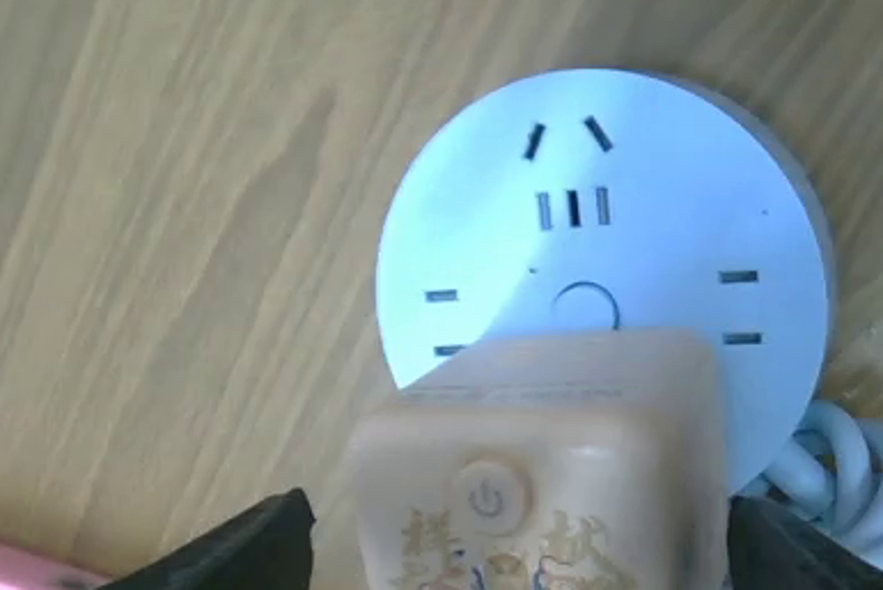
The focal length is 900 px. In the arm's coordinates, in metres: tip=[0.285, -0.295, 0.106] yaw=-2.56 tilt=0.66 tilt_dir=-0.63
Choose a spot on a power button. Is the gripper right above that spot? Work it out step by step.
Power button: at (489, 490)
Where the gripper would land: (519, 509)
Error right in the picture ≈ -0.002 m
Error up in the picture ≈ 0.006 m
Picture right, in the arm's axes = (cos(yaw), sin(yaw)) = (cos(-2.56), sin(-2.56)) = (-0.836, -0.549)
Picture up, in the arm's axes = (-sin(yaw), cos(yaw)) = (0.549, -0.836)
Move = error right · picture right + error up · picture up = -0.002 · (-0.836, -0.549) + 0.006 · (0.549, -0.836) = (0.005, -0.004) m
Goal = tip + move = (0.285, -0.295) + (0.005, -0.004) = (0.290, -0.299) m
Distance to move = √(0.005² + (-0.004)²) = 0.006 m
Lined up (within 0.02 m)? 0.006 < 0.02, so yes
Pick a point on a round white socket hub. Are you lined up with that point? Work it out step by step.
Round white socket hub: at (585, 198)
Where the gripper would land: (519, 509)
Error right in the picture ≈ -0.001 m
Error up in the picture ≈ 0.049 m
Picture right, in the arm's axes = (cos(yaw), sin(yaw)) = (cos(-2.56), sin(-2.56)) = (-0.836, -0.549)
Picture up, in the arm's axes = (-sin(yaw), cos(yaw)) = (0.549, -0.836)
Move = error right · picture right + error up · picture up = -0.001 · (-0.836, -0.549) + 0.049 · (0.549, -0.836) = (0.028, -0.040) m
Goal = tip + move = (0.285, -0.295) + (0.028, -0.040) = (0.313, -0.335) m
Distance to move = √(0.028² + (-0.040)²) = 0.049 m
Lined up (within 0.02 m)? 0.049 ≥ 0.02, so no
